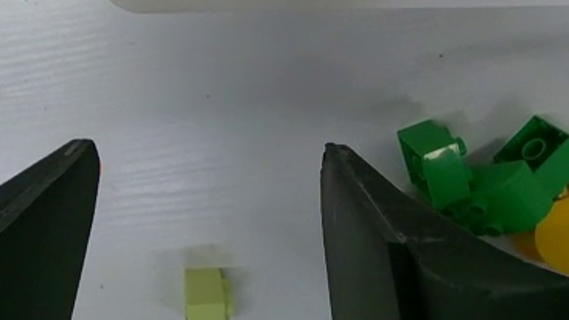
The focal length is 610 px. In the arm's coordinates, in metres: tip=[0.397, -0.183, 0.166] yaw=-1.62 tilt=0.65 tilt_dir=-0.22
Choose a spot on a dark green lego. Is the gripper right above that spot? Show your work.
Dark green lego: at (557, 159)
Where the gripper would land: (173, 46)
Error right in the picture ≈ 0.187 m
Error up in the picture ≈ -0.054 m
Picture right, in the arm's axes = (cos(yaw), sin(yaw)) = (cos(-1.62), sin(-1.62)) = (-0.049, -0.999)
Picture up, in the arm's axes = (-sin(yaw), cos(yaw)) = (0.999, -0.049)
Move = error right × picture right + error up × picture up = 0.187 × (-0.049, -0.999) + (-0.054) × (0.999, -0.049) = (-0.063, -0.184) m
Goal = tip + move = (0.397, -0.183) + (-0.063, -0.184) = (0.334, -0.367) m
Length of the move = √((-0.063)² + (-0.184)²) = 0.194 m
Lined up (within 0.02 m)? 0.194 ≥ 0.02, so no
